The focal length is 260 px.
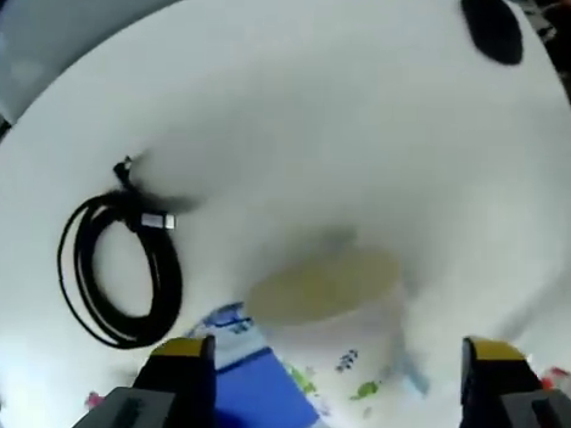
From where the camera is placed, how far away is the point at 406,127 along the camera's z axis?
0.497 feet

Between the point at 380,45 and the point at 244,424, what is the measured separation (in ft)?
0.98

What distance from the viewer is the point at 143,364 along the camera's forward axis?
0.16 metres

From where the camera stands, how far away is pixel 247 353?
149mm

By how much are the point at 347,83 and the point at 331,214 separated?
0.09 metres

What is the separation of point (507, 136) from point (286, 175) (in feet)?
0.60

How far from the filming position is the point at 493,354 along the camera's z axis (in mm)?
64

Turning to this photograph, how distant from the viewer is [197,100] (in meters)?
0.16

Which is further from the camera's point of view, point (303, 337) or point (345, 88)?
point (345, 88)

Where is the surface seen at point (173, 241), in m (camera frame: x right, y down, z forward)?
(-0.073, 0.017, 0.155)

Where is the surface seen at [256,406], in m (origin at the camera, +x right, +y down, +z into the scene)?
(-0.027, 0.130, 0.140)

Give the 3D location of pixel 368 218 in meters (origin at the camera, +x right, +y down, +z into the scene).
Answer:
(0.050, 0.002, 0.152)

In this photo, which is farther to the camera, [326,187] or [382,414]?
[326,187]

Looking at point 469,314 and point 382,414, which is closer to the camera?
point 382,414

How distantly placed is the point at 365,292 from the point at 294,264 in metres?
0.07

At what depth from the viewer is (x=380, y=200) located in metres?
0.15

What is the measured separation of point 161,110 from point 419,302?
22.3cm

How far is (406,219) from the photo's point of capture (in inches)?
5.93

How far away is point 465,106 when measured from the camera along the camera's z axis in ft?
0.49

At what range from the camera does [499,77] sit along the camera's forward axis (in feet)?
0.49

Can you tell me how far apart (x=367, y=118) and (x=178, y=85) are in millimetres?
134
